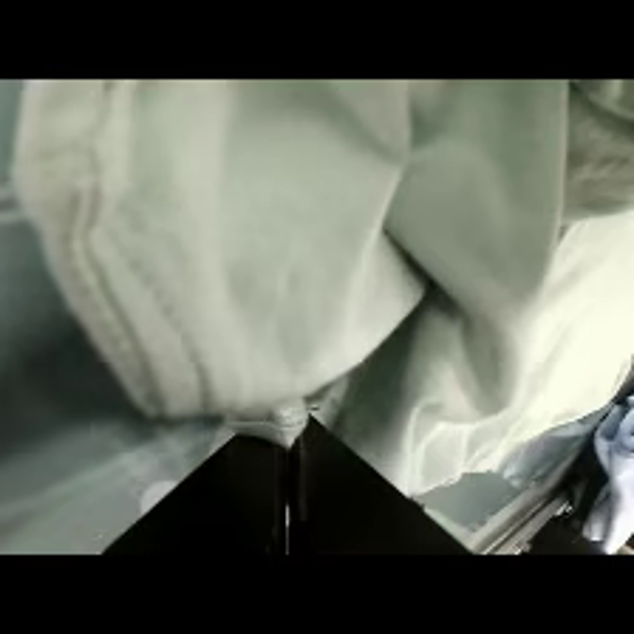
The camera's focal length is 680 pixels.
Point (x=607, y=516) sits 0.734 m from the camera.
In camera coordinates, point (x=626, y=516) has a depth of 0.725 m.
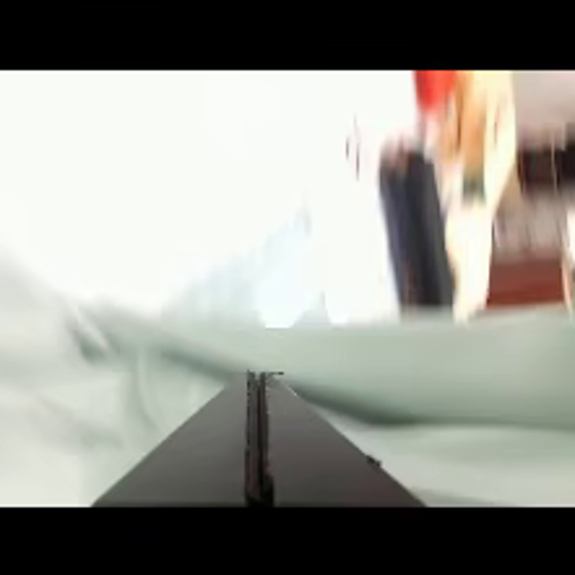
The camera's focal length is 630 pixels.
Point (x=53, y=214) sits 0.346 m from the camera.
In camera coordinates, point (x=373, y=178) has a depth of 0.829 m.
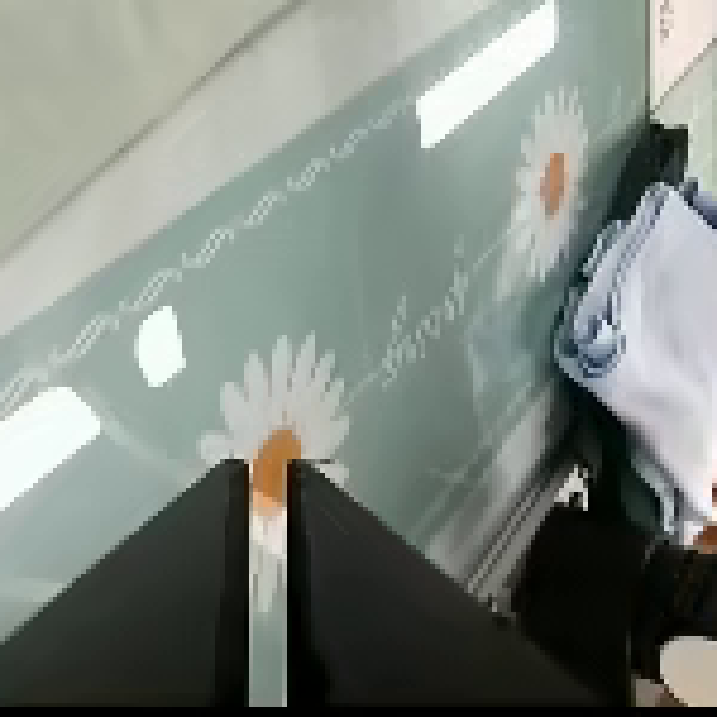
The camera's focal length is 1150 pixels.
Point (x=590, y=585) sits 0.709 m from the camera.
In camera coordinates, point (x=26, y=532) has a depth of 0.372 m.
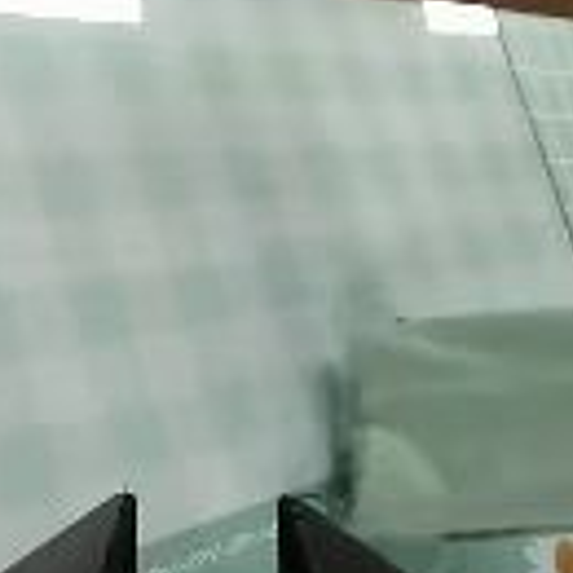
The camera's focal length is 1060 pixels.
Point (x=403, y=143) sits 0.871 m from the camera.
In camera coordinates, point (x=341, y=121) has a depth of 0.825 m.
